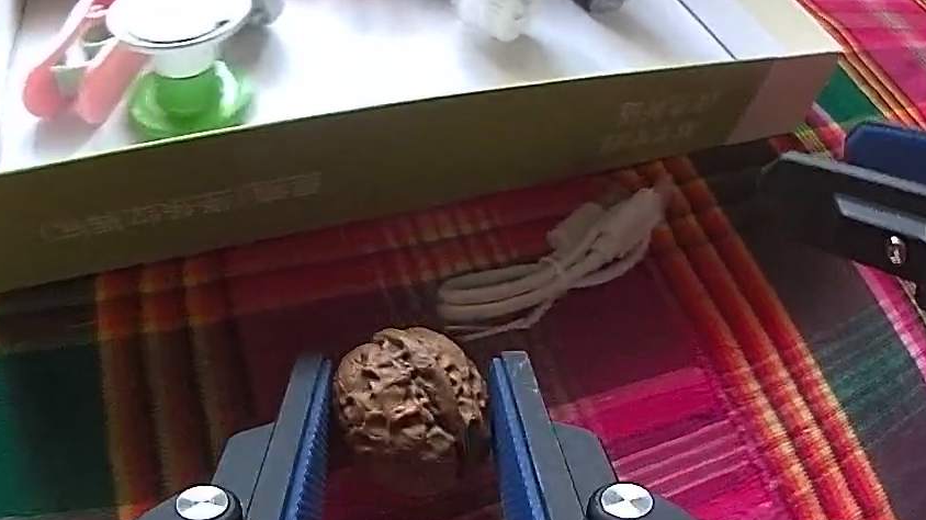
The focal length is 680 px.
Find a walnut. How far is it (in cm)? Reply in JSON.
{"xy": [407, 424], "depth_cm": 10.5}
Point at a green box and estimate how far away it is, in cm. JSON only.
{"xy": [235, 213], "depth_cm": 13.7}
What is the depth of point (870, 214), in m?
0.111
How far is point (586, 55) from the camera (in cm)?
20.7
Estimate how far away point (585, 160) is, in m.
0.165
